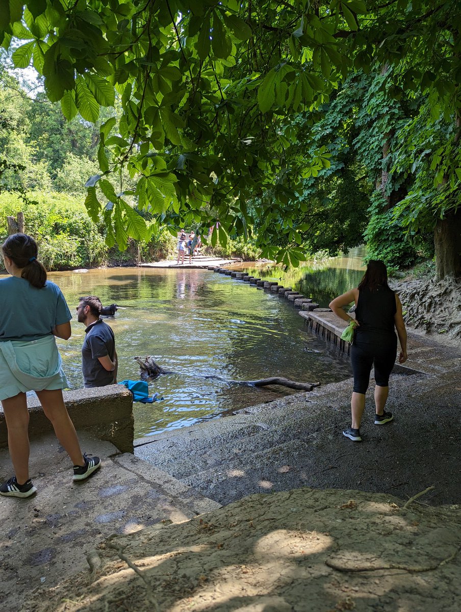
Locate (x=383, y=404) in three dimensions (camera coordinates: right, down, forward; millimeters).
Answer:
(1864, 1204, 5371)

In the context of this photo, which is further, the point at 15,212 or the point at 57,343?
the point at 15,212

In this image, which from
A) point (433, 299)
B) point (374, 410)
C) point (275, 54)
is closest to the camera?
point (275, 54)

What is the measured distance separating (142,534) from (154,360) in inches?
328

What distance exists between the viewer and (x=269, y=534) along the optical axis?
6.68ft

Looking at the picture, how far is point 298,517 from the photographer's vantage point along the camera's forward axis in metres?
2.26

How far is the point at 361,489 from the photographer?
154 inches

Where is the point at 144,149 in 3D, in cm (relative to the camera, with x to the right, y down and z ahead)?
(-54, -98, 276)

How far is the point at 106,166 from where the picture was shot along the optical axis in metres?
2.46

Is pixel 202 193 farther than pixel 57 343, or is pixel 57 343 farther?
pixel 57 343

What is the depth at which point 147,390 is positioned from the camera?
24.6 ft

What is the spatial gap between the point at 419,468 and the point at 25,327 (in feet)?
12.4

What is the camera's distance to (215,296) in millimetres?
21234

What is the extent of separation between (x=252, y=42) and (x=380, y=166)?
39.7 ft

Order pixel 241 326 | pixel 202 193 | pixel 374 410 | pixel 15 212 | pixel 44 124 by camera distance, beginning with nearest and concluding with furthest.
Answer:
pixel 202 193
pixel 374 410
pixel 241 326
pixel 15 212
pixel 44 124

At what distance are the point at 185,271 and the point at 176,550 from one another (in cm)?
3012

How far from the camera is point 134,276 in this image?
28.7 m

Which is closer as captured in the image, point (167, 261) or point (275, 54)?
point (275, 54)

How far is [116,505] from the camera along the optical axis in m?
3.23

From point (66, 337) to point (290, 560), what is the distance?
255cm

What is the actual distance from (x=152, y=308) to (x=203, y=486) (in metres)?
14.1

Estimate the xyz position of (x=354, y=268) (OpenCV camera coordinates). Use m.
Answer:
(10.84, -3.27, 38.41)

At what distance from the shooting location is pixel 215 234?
3658 millimetres
